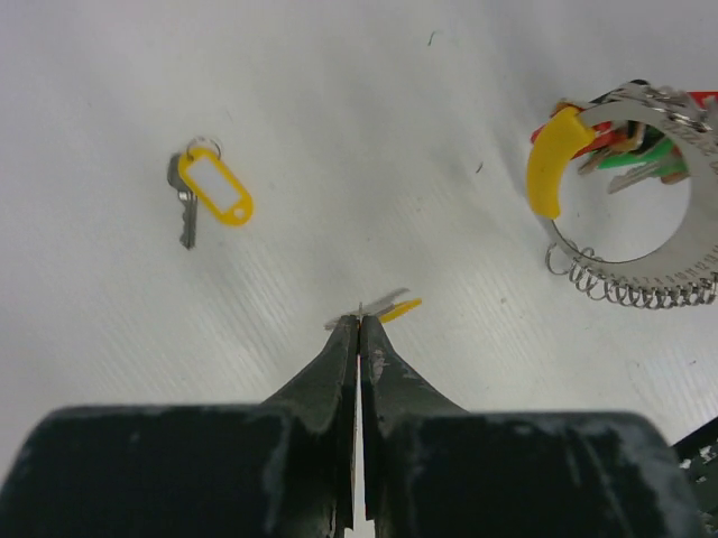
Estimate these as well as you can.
> How far ahead along the tool axis is the yellow tag at <205, 174> from the TCP, in cm? Number only.
11.2
> Align with the yellow tag at <205, 174>: left or right?
left
